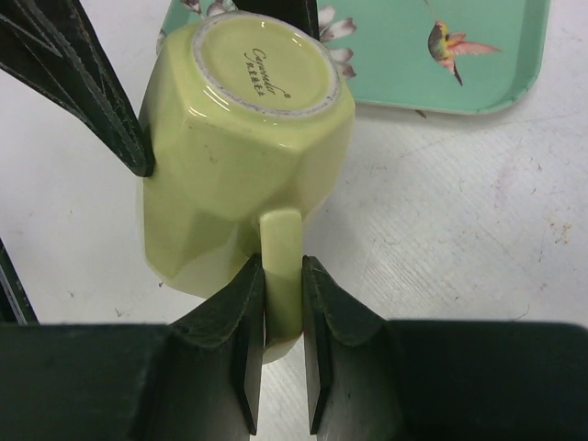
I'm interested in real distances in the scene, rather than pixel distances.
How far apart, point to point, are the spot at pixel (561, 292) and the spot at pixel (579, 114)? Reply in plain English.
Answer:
The actual distance between the spot at pixel (561, 292) and the spot at pixel (579, 114) is close to 0.125m.
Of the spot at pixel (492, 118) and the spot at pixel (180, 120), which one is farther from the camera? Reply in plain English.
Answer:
Between the spot at pixel (492, 118) and the spot at pixel (180, 120), the one that lies farther from the camera is the spot at pixel (492, 118).
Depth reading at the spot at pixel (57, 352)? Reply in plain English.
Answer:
The camera sees the spot at pixel (57, 352) at a depth of 0.032m.
